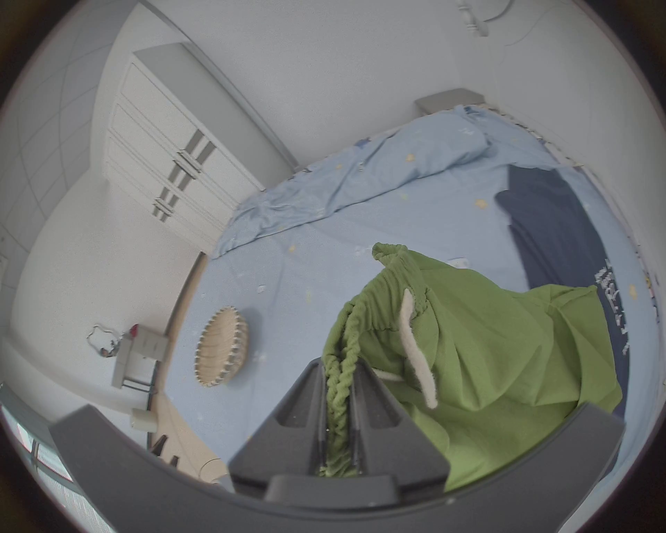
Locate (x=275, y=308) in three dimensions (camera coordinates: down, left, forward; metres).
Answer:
(0.129, 0.175, 0.538)

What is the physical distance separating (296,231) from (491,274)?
2.115 ft

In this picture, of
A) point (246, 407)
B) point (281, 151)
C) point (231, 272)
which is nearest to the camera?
point (246, 407)

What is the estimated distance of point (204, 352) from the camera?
54.6cm

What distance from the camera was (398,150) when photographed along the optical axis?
536 mm

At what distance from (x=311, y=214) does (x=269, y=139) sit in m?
1.219

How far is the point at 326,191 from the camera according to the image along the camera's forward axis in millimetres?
660

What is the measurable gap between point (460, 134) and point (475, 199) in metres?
0.278

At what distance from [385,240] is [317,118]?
1.346 metres

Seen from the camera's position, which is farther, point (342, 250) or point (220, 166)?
point (220, 166)

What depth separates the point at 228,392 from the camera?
1.490 feet

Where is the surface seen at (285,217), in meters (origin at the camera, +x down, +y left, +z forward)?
(-0.218, 0.203, 0.761)

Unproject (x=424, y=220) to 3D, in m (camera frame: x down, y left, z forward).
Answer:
(-0.118, -0.237, 0.422)

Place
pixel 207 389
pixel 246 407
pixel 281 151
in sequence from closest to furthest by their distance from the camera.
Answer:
pixel 246 407
pixel 207 389
pixel 281 151

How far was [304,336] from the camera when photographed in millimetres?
431

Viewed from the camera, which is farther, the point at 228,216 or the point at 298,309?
the point at 228,216

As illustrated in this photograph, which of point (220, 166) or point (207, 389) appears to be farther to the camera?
point (220, 166)

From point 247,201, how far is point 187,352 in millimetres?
1048

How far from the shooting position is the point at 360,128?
1.202 meters

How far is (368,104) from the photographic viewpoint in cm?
103.4

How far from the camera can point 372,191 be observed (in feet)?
1.863

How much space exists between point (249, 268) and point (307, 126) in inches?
49.63

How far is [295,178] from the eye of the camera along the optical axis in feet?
3.303
